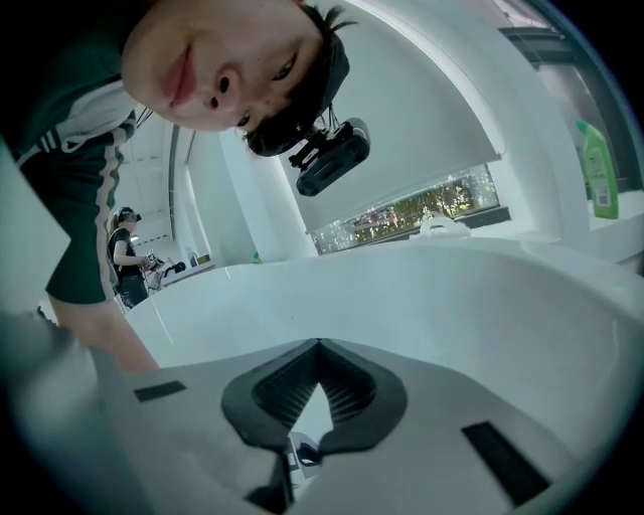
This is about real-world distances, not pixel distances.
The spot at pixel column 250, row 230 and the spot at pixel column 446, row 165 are 79 centimetres apart.
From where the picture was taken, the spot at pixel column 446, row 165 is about 30 centimetres away.
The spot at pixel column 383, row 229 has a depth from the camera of 68 centimetres.
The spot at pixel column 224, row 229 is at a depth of 122 centimetres.
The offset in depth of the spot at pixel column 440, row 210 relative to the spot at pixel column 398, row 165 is 14 centimetres.
